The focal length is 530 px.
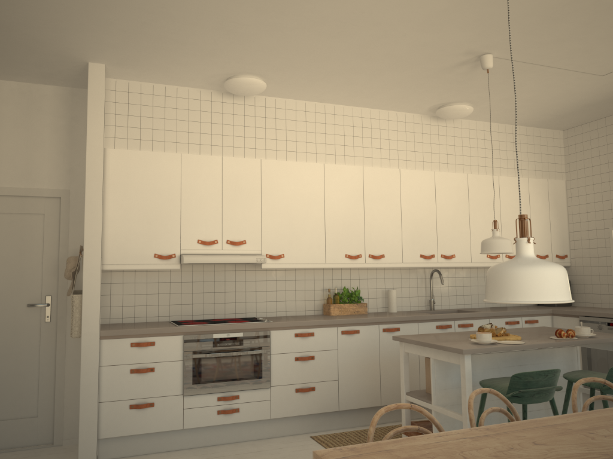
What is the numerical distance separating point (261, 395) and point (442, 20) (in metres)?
3.05

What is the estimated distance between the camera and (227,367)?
4127 millimetres

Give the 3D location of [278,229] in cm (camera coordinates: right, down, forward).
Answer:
(-25, 3, 464)

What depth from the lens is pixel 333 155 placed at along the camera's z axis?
492cm

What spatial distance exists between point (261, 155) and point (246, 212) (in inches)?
20.7

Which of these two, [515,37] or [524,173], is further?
[524,173]

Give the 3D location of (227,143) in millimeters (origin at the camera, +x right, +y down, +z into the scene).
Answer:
(-680, -703, 4548)

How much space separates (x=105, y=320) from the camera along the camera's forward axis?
4.37 m

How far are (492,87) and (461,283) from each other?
2134mm

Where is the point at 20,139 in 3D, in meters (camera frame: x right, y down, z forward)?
(-2.30, -0.69, 4.26)

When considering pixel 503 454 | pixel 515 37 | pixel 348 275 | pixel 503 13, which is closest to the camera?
pixel 503 454

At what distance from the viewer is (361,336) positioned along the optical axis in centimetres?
459

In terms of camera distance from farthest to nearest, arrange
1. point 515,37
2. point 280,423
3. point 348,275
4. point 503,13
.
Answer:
point 348,275, point 280,423, point 515,37, point 503,13

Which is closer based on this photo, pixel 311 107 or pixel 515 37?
pixel 515 37

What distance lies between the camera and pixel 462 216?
17.6ft

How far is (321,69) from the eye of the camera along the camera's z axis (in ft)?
13.5

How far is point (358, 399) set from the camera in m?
4.52

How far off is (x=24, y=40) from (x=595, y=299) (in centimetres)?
568

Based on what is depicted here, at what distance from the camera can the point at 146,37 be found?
3.53 m

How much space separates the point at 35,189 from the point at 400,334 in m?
3.30

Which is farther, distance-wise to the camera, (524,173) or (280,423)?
(524,173)

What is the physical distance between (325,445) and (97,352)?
183 cm

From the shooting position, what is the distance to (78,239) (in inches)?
171
